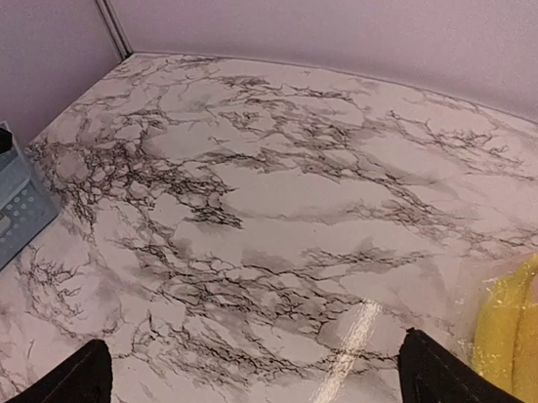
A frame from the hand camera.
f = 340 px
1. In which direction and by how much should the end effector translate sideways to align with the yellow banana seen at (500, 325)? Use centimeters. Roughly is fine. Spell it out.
twenty-one centimetres to the right
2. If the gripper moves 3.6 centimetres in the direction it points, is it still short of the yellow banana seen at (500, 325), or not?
yes
